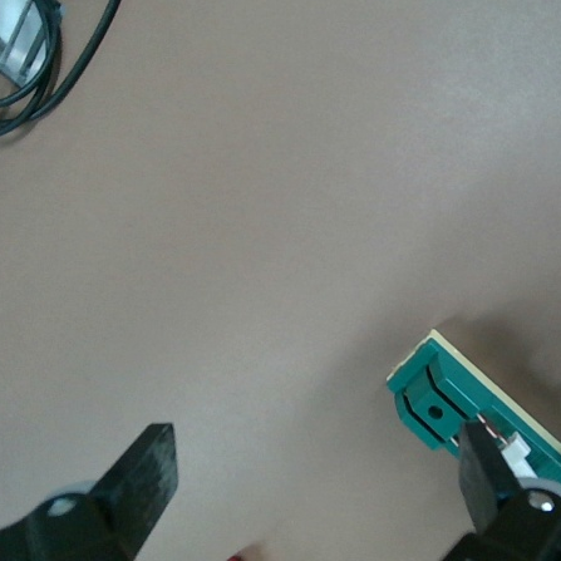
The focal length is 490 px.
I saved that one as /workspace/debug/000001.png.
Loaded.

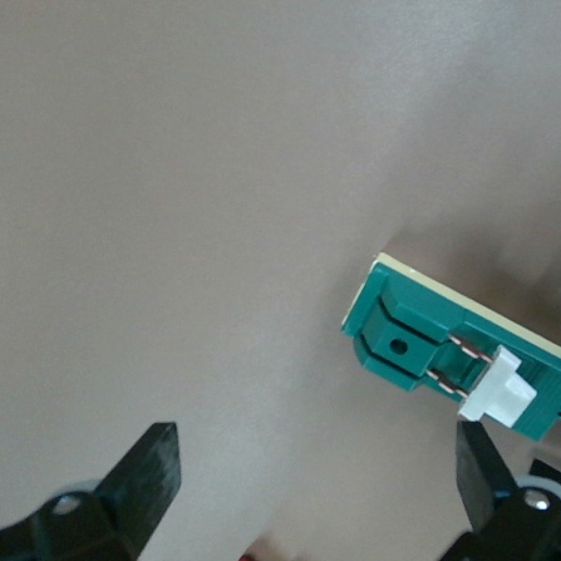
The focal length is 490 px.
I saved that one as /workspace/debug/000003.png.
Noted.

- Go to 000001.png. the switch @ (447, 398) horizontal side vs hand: right
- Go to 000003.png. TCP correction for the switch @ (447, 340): right: 58 millimetres; up: 14 millimetres
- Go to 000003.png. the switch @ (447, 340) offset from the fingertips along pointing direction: 71 millimetres
